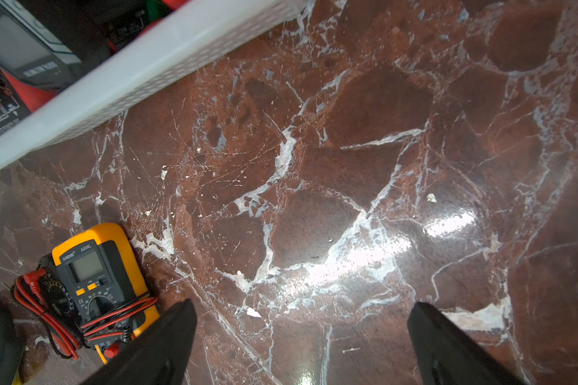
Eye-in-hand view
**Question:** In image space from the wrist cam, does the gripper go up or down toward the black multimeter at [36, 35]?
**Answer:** up

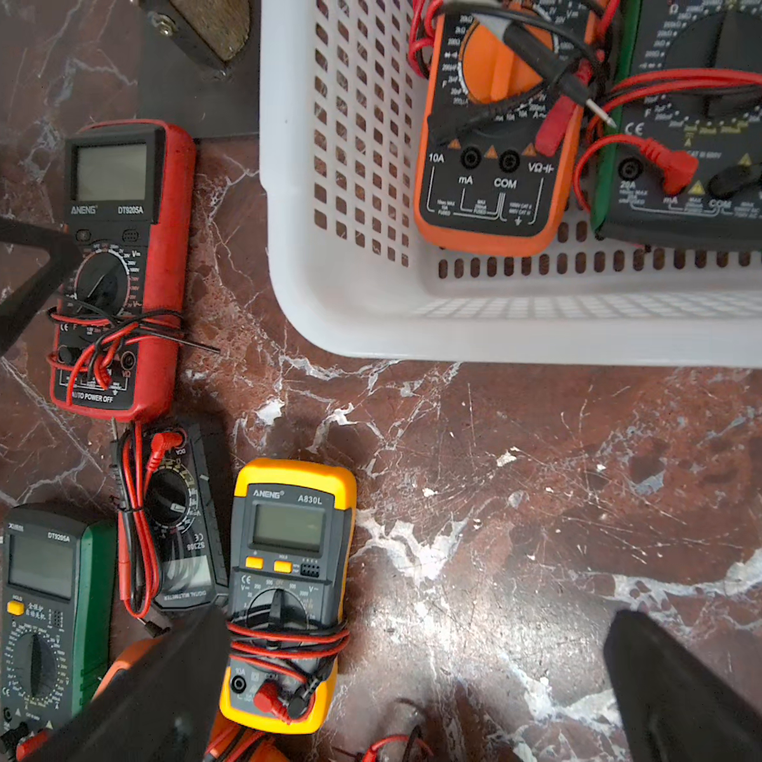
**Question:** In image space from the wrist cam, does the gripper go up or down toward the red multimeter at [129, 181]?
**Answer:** up

